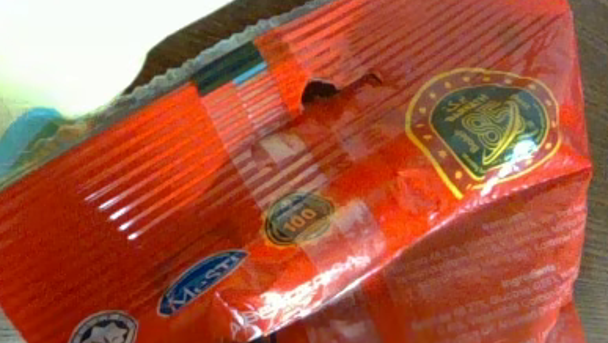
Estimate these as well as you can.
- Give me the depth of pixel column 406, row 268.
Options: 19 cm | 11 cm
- 11 cm
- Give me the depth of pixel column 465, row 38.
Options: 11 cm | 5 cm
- 11 cm
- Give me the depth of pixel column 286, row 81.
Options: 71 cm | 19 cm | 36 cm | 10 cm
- 10 cm
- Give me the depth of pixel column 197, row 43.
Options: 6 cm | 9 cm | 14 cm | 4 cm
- 9 cm
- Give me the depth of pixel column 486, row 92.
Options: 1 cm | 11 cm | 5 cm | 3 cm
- 11 cm
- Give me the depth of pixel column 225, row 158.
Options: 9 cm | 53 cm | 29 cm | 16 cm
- 9 cm
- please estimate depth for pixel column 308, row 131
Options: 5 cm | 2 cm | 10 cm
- 10 cm
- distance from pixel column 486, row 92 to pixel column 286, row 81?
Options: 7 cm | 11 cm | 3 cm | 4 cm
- 4 cm
